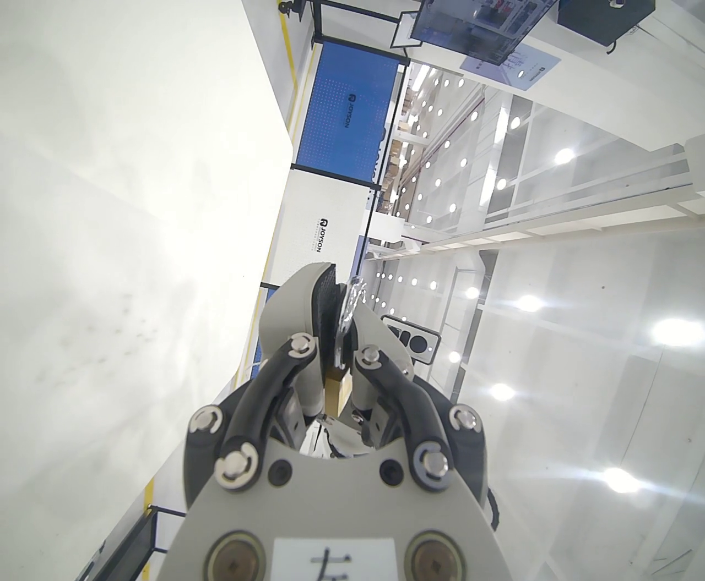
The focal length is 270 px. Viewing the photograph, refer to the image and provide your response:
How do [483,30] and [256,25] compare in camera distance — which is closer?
[256,25]

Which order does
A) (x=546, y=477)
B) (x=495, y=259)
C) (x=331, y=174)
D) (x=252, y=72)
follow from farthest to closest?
(x=495, y=259) > (x=546, y=477) > (x=331, y=174) > (x=252, y=72)

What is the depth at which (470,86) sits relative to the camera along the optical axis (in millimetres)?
7920

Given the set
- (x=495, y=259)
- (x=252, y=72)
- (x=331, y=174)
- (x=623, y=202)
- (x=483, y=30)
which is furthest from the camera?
(x=495, y=259)

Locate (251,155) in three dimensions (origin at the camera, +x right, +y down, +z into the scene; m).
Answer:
(-0.138, -0.204, 0.392)

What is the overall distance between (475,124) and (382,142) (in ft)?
24.63

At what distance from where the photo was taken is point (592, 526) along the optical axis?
472.8cm

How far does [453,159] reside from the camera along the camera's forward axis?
29.212 feet

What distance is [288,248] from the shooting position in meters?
3.15

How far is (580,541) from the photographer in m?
4.85

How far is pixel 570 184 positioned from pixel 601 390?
468.8 centimetres

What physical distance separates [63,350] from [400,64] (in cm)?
378.6

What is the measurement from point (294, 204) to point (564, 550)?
8.97 metres

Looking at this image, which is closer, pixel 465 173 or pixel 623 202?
pixel 623 202

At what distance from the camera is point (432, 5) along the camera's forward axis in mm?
1728

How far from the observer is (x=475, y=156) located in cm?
811.1

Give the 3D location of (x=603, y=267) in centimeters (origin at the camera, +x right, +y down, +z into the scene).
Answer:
(564.5, -49.8, 536.4)

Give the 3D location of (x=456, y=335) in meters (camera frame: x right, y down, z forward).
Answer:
(3.926, 1.556, 9.015)

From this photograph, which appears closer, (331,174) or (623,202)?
(331,174)

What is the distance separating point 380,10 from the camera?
2225mm

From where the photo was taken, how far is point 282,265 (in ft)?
10.48

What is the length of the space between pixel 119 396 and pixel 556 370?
26.628 feet

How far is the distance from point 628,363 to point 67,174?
7.49 metres
